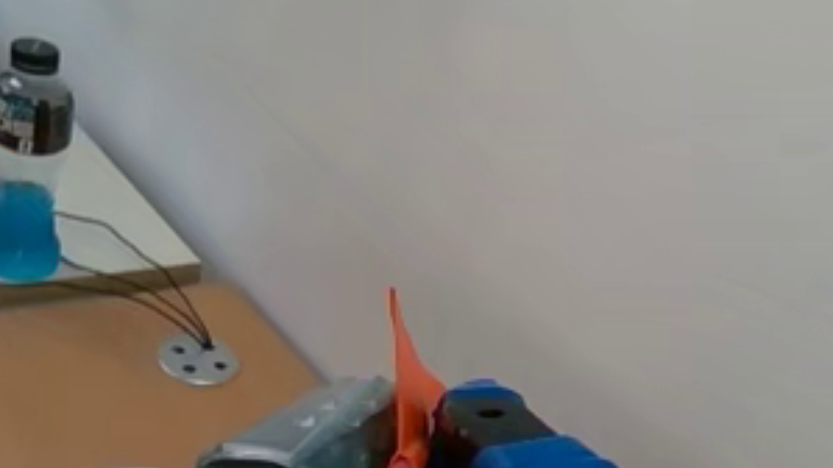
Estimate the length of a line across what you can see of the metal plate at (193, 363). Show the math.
Physical span ≈ 7.4 cm
Edges: (159, 354), (239, 369)
Apparent span = √((239 - 159)² + (369 - 354)²) = 81 px
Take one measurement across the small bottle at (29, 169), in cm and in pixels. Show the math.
Physical span ≈ 22.4 cm
Edges: (24, 280), (35, 41)
Apparent span = √((35 - 24)² + (280 - 41)²) = 239 px
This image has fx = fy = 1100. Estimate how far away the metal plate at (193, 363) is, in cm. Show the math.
Distance from the camera = focal length · physical span / apparent span = 1100 · 7.4 / 81 = 100.5 cm
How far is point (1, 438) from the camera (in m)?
0.875
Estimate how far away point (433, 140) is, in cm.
89.0
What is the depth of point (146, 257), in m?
1.120
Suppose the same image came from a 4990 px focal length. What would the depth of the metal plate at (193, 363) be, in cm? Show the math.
Distance from the camera = focal length · physical span / apparent span = 4990 · 7.4 / 81 = 455.9 cm
